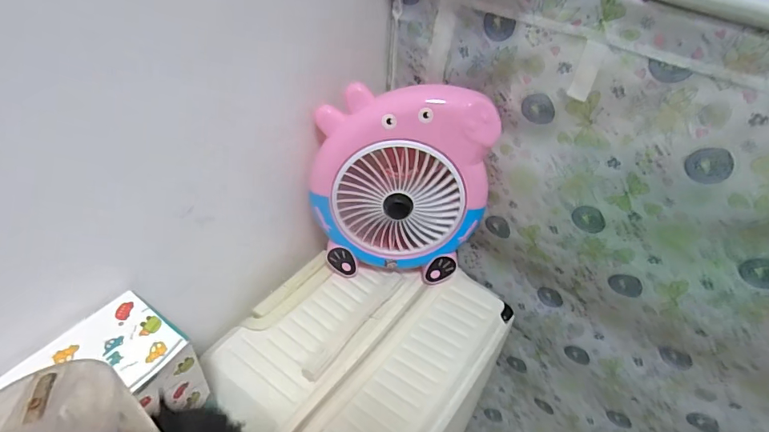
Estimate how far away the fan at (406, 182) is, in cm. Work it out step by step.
Edges: (425, 84), (427, 283)
Real size ≈ 28.1 cm
Apparent size = √((427 - 425)² + (283 - 84)²) = 199 px
Focal length ≈ 450 px
Depth = focal length · real size / apparent size = 450 · 28.1 / 199 = 63.5 cm
